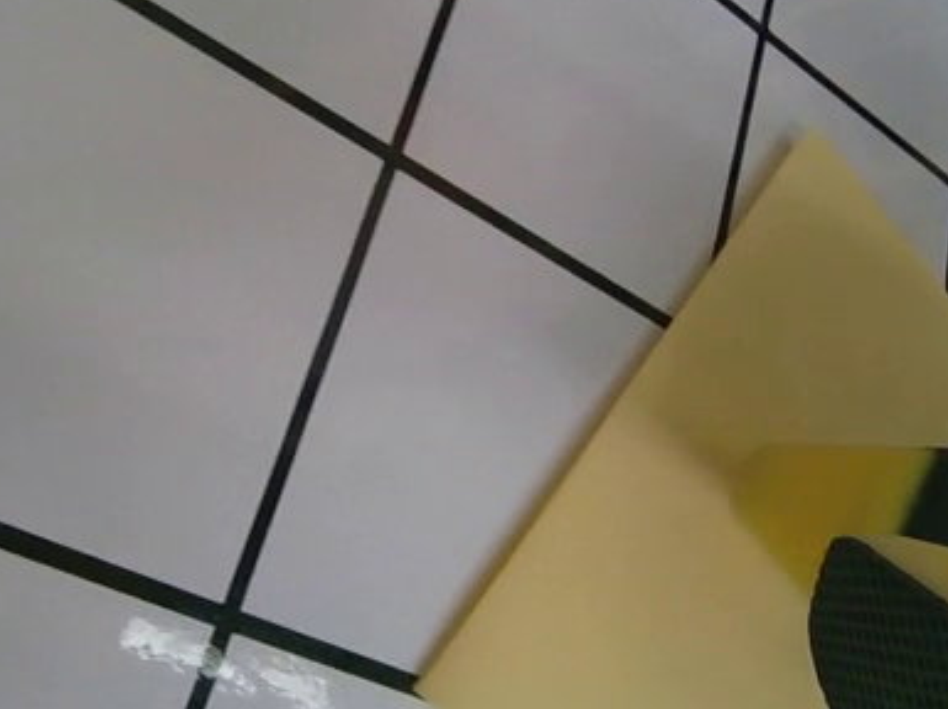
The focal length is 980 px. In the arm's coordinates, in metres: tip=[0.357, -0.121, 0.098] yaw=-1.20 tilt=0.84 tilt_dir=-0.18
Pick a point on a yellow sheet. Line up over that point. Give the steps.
Yellow sheet: pixel (626, 668)
Where the gripper would land: (80, 522)
Error right in the picture ≈ 0.126 m
Error up in the picture ≈ -0.036 m
Picture right, in the arm's axes = (cos(yaw), sin(yaw)) = (cos(-1.20), sin(-1.20)) = (0.362, -0.932)
Picture up, in the arm's axes = (-sin(yaw), cos(yaw)) = (0.932, 0.362)
Move = error right × picture right + error up × picture up = 0.126 × (0.362, -0.932) + (-0.036) × (0.932, 0.362) = (0.012, -0.130) m
Target = tip + move = (0.357, -0.121) + (0.012, -0.130) = (0.369, -0.251) m
Distance to move = √(0.012² + (-0.130)²) = 0.131 m
Already lined up (within 0.02 m)? 0.131 ≥ 0.02, so no
